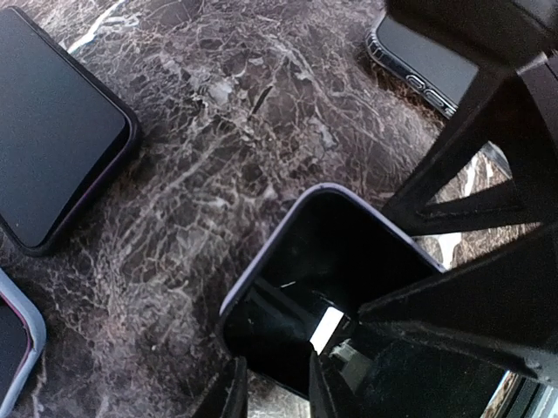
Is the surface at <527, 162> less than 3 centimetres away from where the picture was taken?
no
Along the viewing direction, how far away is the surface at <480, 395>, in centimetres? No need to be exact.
around 10 centimetres
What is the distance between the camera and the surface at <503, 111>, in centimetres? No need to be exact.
around 6 centimetres
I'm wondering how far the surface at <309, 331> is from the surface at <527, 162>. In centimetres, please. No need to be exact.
around 10 centimetres
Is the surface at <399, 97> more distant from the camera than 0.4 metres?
no
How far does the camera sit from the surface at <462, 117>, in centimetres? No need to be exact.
around 8 centimetres
